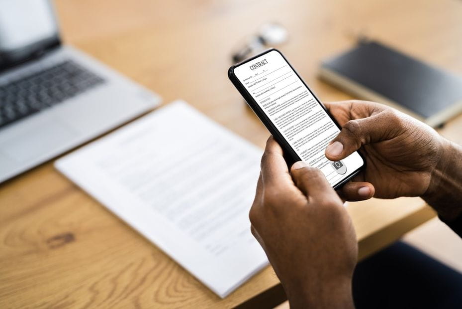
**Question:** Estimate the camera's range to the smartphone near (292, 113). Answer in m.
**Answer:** 0.689 metres

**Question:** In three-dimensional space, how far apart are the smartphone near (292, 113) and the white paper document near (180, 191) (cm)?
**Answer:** 15.3 centimetres

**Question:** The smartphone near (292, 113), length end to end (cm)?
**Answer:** 15.3 centimetres

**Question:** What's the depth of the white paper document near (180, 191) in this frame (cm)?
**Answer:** 75.1 centimetres

